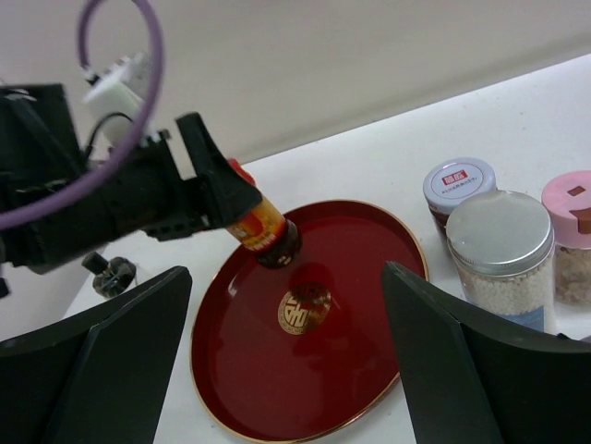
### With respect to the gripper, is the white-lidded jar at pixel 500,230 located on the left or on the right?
Right.

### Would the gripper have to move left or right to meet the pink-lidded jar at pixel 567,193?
Right.

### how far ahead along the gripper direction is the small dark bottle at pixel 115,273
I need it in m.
0.188 metres.

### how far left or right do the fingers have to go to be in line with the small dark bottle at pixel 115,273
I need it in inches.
Left 9.5 inches.

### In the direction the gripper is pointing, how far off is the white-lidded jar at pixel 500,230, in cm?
5.3 centimetres.

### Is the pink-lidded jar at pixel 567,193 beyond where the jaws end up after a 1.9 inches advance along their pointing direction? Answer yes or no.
Yes.

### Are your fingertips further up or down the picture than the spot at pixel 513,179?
Down.

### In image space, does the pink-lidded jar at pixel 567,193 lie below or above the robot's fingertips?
Above.

